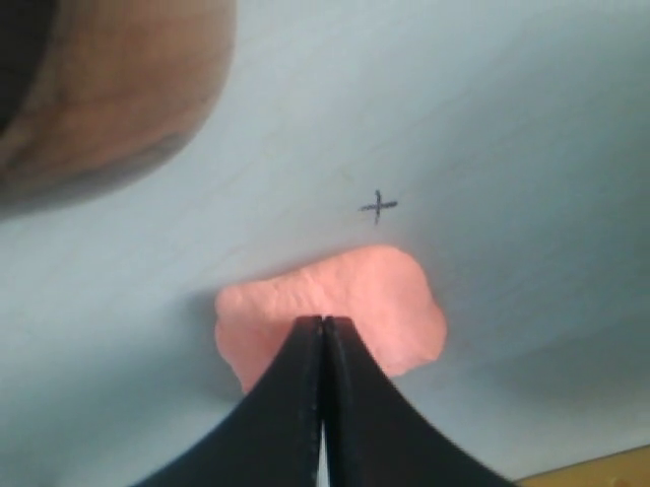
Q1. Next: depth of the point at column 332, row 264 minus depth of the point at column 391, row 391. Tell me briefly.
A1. The gap is 1.7 inches.

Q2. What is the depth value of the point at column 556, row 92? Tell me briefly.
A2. It's roughly 4.9 inches from the lens.

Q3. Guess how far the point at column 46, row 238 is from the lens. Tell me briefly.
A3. Looks like 5.3 inches.

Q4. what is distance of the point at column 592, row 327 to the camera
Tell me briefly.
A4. Looks like 5.5 inches.

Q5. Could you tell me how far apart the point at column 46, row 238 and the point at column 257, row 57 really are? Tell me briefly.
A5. Somewhere around 2.9 inches.

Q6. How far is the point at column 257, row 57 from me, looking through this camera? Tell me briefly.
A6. About 4.9 inches from the camera.

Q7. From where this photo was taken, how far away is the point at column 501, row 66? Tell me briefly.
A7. Roughly 4.8 inches from the viewpoint.

